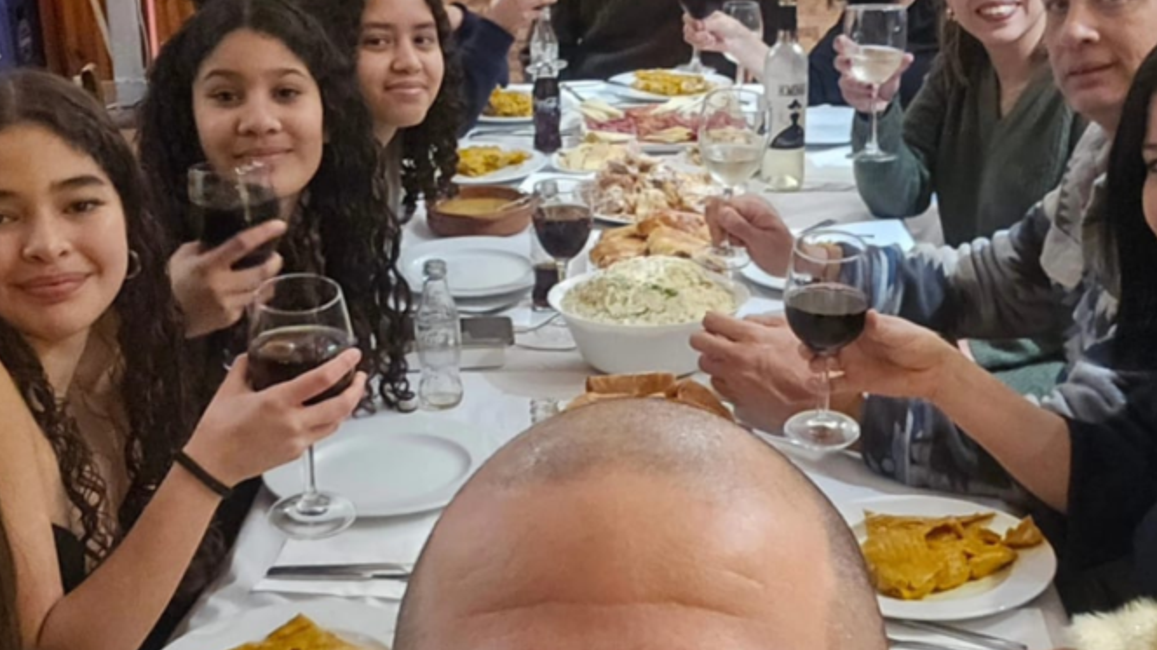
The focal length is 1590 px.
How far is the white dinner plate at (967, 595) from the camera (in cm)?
158.5
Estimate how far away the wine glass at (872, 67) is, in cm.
290.8
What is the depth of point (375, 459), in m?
1.888
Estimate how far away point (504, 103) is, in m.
3.543
